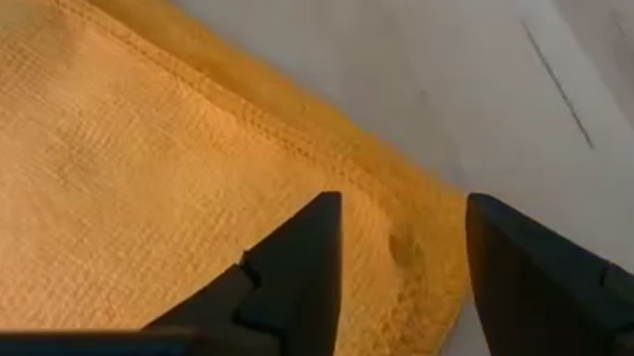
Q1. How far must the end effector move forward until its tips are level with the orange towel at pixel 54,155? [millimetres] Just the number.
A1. 25

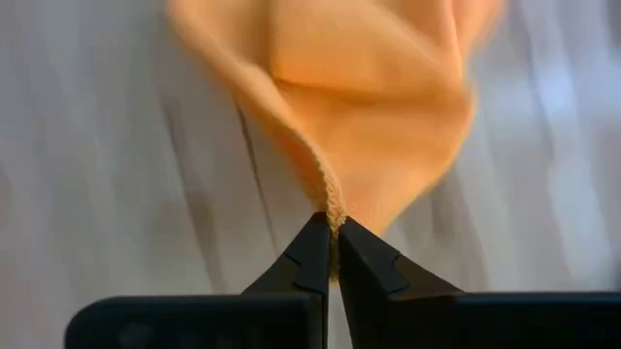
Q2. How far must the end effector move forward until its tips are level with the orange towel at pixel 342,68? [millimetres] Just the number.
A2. 98

